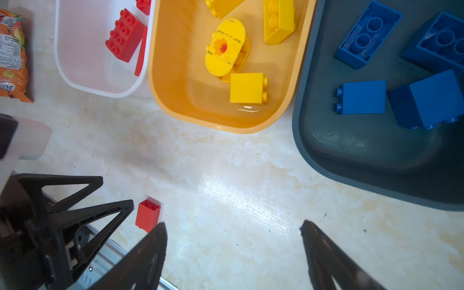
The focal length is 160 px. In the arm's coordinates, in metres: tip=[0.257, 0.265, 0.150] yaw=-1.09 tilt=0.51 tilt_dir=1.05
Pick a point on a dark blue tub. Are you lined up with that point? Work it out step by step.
Dark blue tub: at (364, 140)
Spot straight below the gripper: (261, 173)
Error right in the image ≈ 0.119 m
Error up in the image ≈ 0.044 m
Image right, in the arm's axes = (cos(yaw), sin(yaw)) = (cos(-1.09), sin(-1.09)) = (0.462, -0.887)
Image up, in the arm's axes = (-sin(yaw), cos(yaw)) = (0.887, 0.462)
Move = error right × image right + error up × image up = 0.119 × (0.462, -0.887) + 0.044 × (0.887, 0.462) = (0.094, -0.085) m
Target = tip + move = (0.257, 0.265) + (0.094, -0.085) = (0.351, 0.180) m
Length of the move = √(0.094² + (-0.085)²) = 0.127 m
Lined up (within 0.02 m)? 0.127 ≥ 0.02, so no
